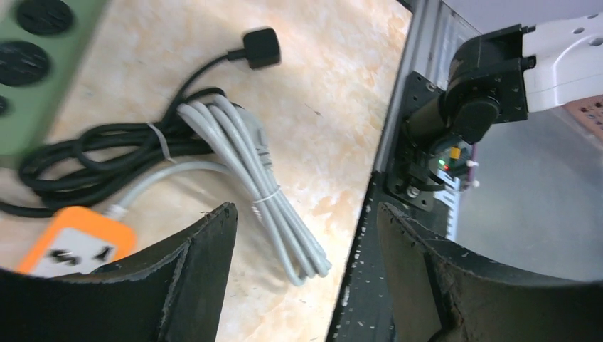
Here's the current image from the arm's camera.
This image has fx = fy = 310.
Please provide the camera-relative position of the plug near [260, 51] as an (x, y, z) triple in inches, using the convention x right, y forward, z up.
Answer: -1.8, 11.9, 4.6
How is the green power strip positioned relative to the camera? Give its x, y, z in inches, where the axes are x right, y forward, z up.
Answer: -7.5, 8.8, 4.2
